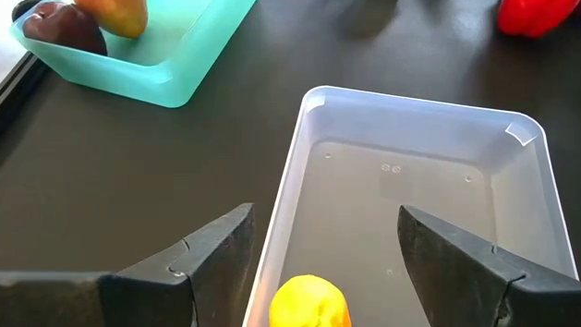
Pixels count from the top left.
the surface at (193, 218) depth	26.6 cm.
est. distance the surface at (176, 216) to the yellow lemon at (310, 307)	14.9 cm.
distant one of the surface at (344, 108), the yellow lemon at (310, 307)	The surface at (344, 108).
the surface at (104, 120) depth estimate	32.6 cm.
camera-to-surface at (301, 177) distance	27.5 cm.
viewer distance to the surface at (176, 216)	26.8 cm.
